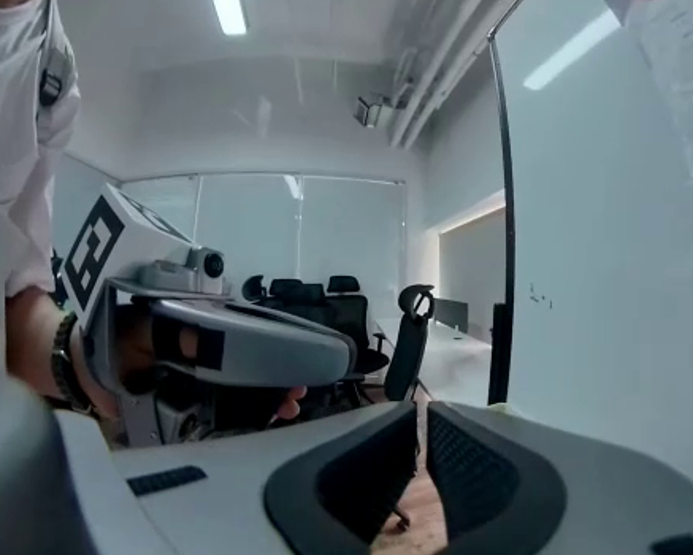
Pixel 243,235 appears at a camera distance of 2.66 metres.
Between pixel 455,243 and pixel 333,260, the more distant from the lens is pixel 333,260.
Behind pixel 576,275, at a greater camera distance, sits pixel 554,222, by 0.03 metres.
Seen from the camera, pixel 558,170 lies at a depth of 0.21 metres.
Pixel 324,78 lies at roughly 2.61 metres from the camera.
